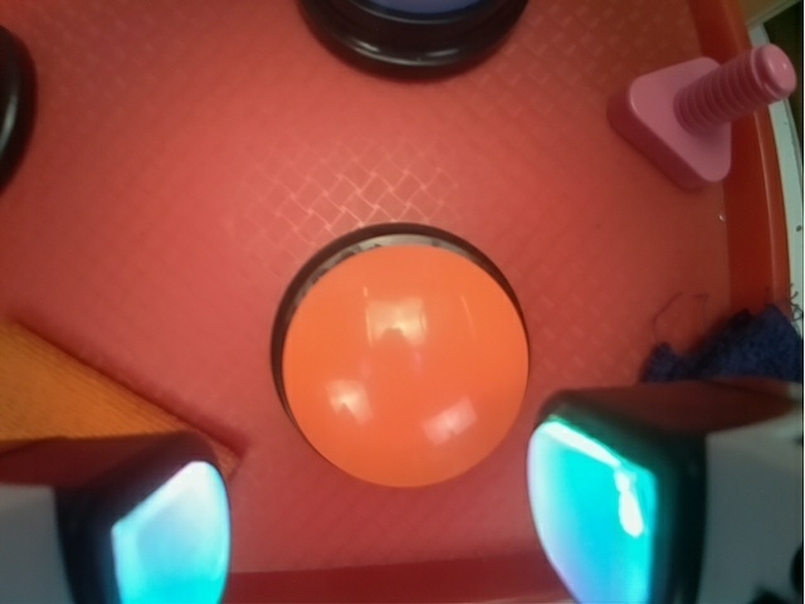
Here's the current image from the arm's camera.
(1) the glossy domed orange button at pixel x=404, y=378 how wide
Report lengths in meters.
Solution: roughly 0.071m
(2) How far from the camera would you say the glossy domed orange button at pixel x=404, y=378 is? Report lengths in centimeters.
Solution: roughly 11.8cm
